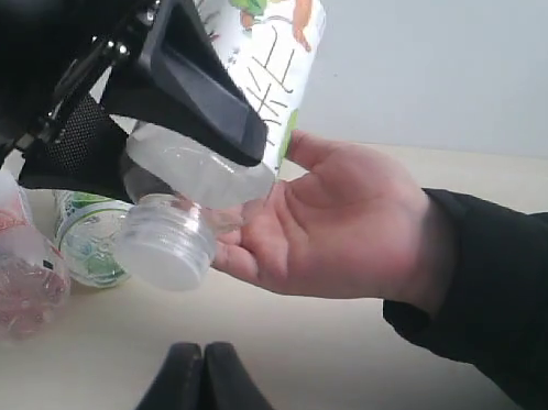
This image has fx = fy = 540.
Distance from the fingertips to the white-capped bottle at (x=193, y=195): 10.1 cm.
Distance from the claw tips to the dark sleeve is estimated at 18.5 cm.
